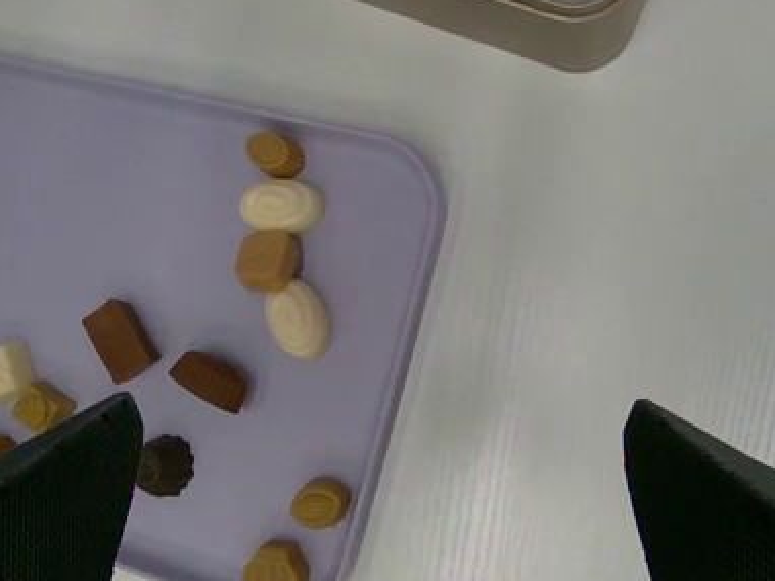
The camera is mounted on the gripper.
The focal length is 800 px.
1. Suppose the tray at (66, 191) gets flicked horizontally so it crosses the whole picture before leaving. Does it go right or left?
right
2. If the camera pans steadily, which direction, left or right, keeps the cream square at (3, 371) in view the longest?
left
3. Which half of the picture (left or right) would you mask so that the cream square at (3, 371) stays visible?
right
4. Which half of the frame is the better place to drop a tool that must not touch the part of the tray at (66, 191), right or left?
right
